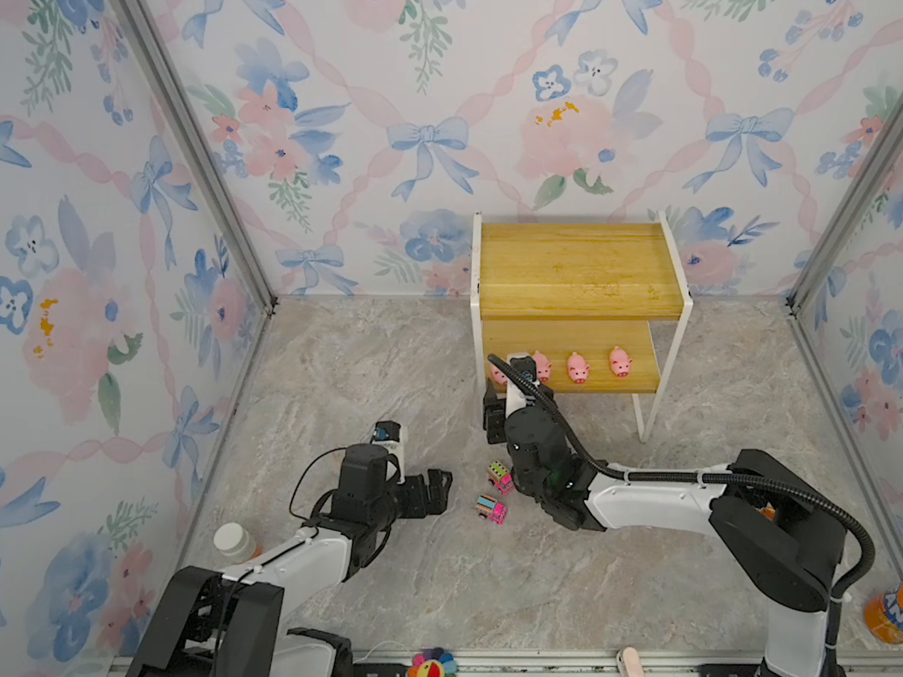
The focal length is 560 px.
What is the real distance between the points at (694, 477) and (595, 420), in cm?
49.3
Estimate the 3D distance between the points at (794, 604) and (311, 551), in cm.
47.3
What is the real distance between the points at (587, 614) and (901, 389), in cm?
65.7
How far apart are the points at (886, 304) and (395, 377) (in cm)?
91.8
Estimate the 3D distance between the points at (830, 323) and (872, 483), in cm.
34.1
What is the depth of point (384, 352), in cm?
113.9
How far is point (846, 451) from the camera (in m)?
1.01
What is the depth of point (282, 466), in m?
0.97
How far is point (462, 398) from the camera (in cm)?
106.4
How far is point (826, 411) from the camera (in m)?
1.06
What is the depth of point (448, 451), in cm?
100.0
